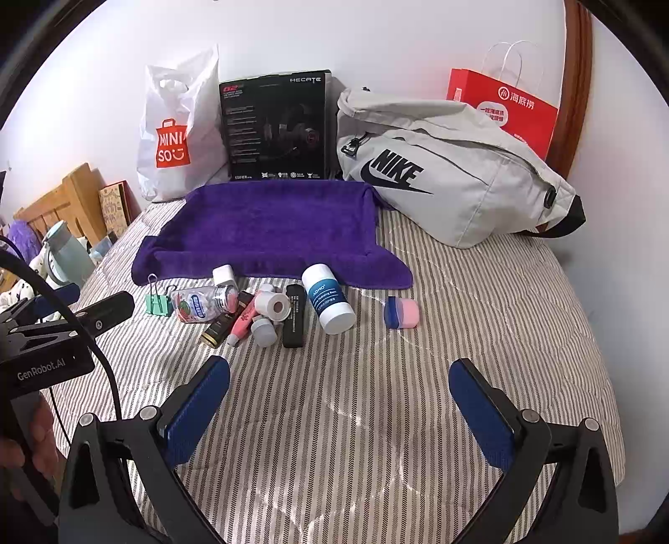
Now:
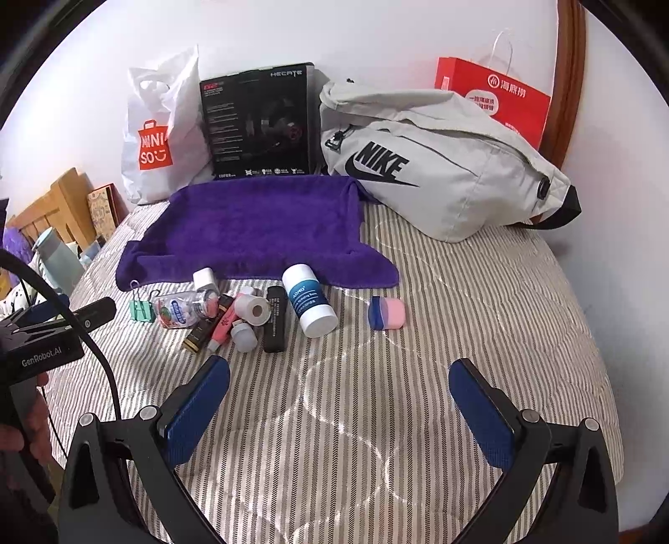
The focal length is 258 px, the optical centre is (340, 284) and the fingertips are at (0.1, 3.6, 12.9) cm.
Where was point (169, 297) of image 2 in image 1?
[188, 291]
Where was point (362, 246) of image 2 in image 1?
[378, 249]
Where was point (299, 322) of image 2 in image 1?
[318, 319]
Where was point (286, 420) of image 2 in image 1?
[305, 413]
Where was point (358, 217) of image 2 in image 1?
[373, 222]
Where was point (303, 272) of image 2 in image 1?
[322, 271]
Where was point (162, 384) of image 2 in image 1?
[179, 377]
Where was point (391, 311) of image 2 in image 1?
[405, 311]
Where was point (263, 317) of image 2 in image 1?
[283, 313]
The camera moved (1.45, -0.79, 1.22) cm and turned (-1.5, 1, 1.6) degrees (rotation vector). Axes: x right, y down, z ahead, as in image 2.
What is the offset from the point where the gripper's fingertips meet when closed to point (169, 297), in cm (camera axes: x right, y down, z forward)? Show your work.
Same point in image 1: (188, 291)
Lens distortion: too large to triangulate
Estimated depth ≈ 23.8 cm
Right of the camera ≈ -18.8 cm
Down from the camera ≈ 1.4 cm
Offset = (right, down, depth) - fingertips = (-18.8, 1.4, 23.8) - (0.1, 3.6, 12.9) = (-18.9, -2.2, 10.9) cm
Would the fingertips close on that exact spot? no
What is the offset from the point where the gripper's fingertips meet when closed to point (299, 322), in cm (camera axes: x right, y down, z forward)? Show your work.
Same point in image 1: (318, 319)
Lens distortion: too large to triangulate
Estimated depth ≈ 26.9 cm
Right of the camera = (x - centre x) * depth / focal length = (299 - 340) * 26.9 / 258 = -4.3 cm
Down from the camera = (y - centre y) * depth / focal length = (322 - 284) * 26.9 / 258 = 4.0 cm
Offset = (right, down, depth) - fingertips = (-4.3, 4.0, 26.9) - (0.1, 3.6, 12.9) = (-4.4, 0.4, 14.0) cm
Would the fingertips close on that exact spot? no
